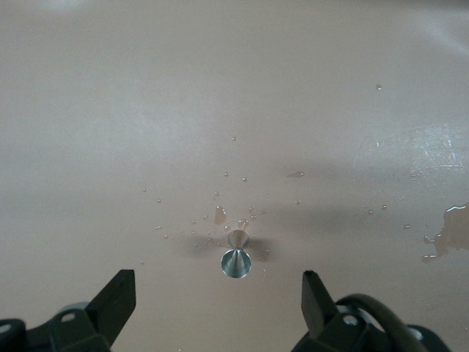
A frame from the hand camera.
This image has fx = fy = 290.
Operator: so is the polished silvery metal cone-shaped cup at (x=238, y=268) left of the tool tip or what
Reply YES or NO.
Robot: NO
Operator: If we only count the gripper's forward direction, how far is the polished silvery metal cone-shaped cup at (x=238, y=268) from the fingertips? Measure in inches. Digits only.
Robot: 10.9
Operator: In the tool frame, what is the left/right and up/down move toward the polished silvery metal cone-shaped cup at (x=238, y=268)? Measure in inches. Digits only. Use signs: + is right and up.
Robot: 0.5, -4.1
